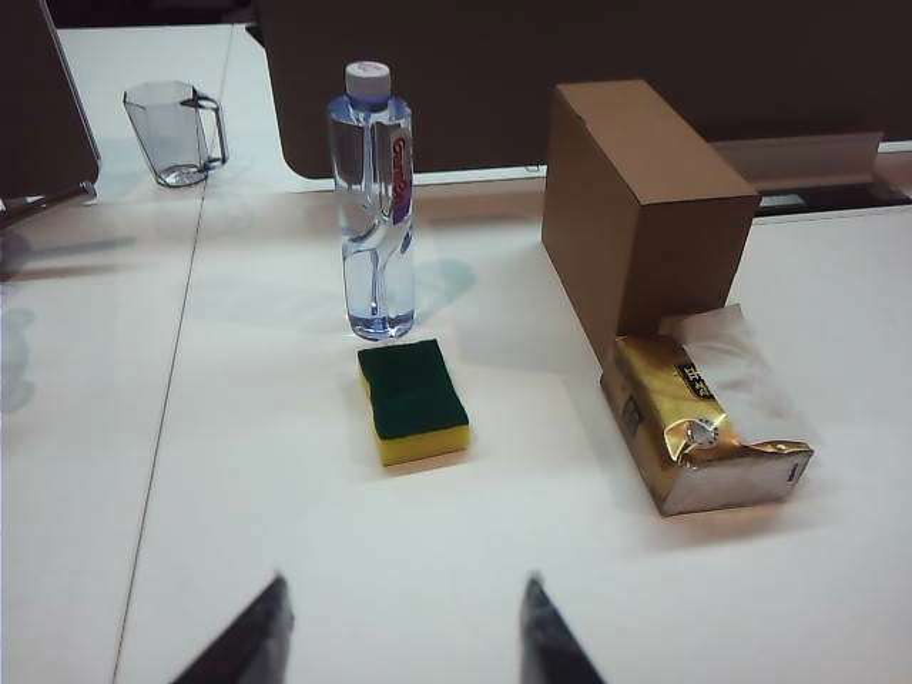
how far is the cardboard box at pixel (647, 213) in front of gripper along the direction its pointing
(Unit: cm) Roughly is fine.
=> 38 cm
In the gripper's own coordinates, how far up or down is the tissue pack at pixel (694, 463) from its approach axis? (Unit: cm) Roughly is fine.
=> down: 20 cm
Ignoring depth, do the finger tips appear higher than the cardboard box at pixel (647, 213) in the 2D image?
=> no
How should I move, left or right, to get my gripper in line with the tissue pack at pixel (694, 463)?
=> right
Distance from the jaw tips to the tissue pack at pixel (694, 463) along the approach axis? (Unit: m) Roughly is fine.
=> 0.28 m
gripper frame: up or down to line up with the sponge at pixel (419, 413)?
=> down
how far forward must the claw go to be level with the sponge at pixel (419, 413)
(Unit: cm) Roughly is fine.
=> 34 cm
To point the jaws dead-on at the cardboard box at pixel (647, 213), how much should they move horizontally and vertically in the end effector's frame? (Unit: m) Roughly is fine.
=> right: 0.13 m / down: 0.06 m
